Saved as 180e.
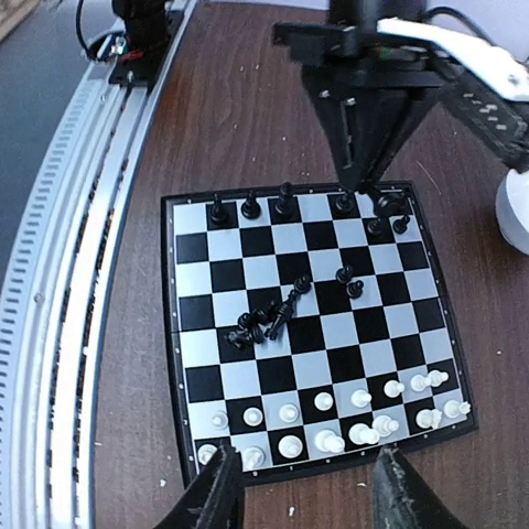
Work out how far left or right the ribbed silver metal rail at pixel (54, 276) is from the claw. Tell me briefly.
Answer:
Estimate: 25.6 centimeters left.
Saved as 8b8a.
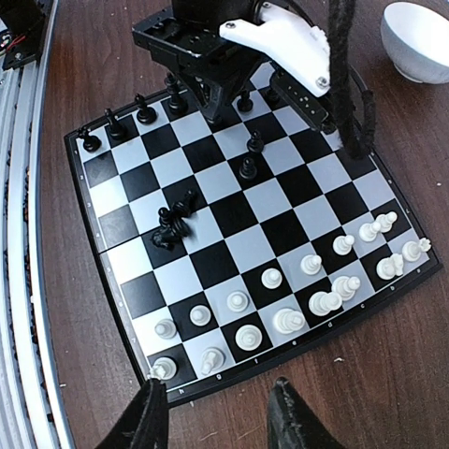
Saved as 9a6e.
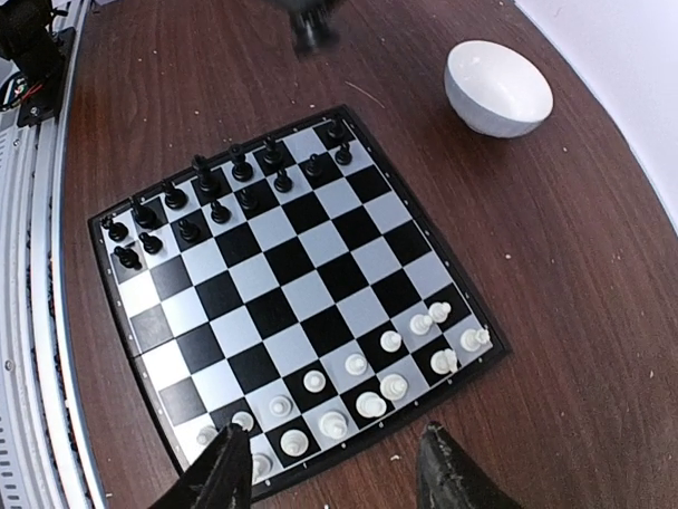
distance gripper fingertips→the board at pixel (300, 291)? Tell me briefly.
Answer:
Roughly 20.4 centimeters.
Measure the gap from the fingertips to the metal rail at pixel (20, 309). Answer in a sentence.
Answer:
The gap is 36.3 centimeters.
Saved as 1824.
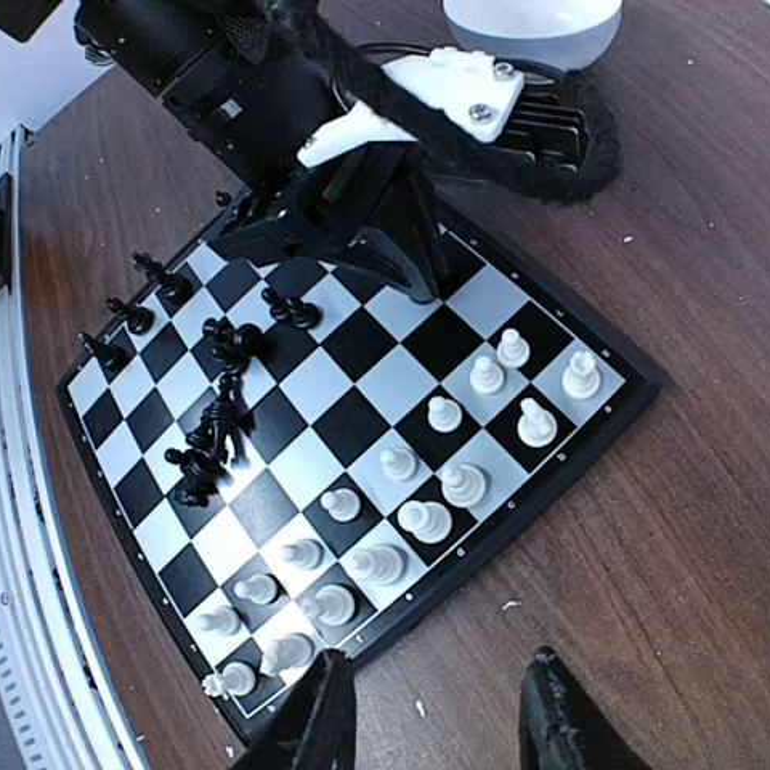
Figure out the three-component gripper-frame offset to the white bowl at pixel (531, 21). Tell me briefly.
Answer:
About 6.3 centimeters right, 17.8 centimeters up and 29.0 centimeters forward.
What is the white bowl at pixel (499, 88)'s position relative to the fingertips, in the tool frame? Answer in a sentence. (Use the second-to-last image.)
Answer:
It needs 19.6 centimeters right, 9.1 centimeters up and 35.9 centimeters forward.
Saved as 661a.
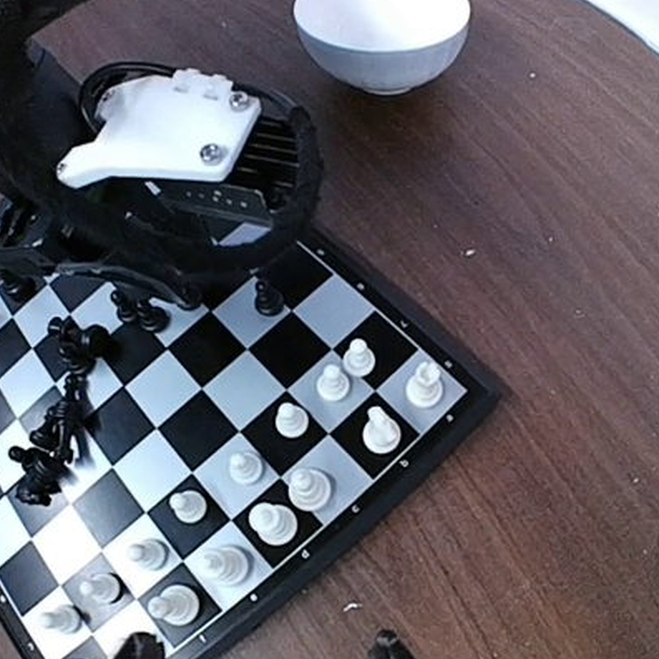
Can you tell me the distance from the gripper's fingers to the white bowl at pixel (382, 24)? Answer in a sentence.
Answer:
The fingertips are 42.5 centimeters from the white bowl at pixel (382, 24).
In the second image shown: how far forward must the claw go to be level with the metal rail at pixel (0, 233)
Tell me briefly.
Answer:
About 20.2 centimeters.
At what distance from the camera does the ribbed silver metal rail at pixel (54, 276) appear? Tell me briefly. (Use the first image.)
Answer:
32.7 centimeters or so.
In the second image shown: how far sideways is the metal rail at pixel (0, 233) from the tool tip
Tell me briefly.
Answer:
Close to 23.3 centimeters left.
